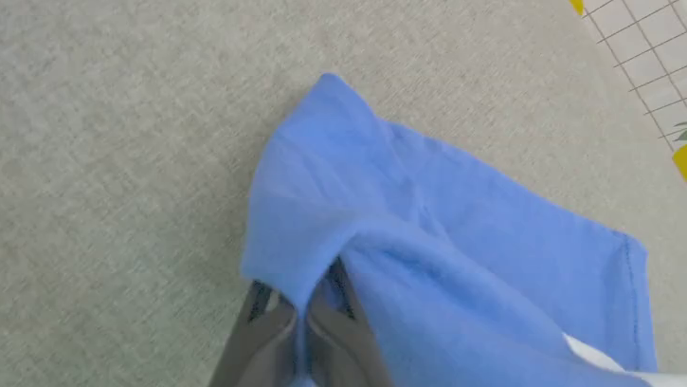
The point at (142, 218) lies at roughly 14.5 cm from the camera.
From where the picture was taken, the point at (256, 10) is about 19.5 cm away.
From where the picture was taken, the point at (285, 88) is about 19.1 cm away.
The camera sees the point at (569, 257) at a depth of 24.8 cm.
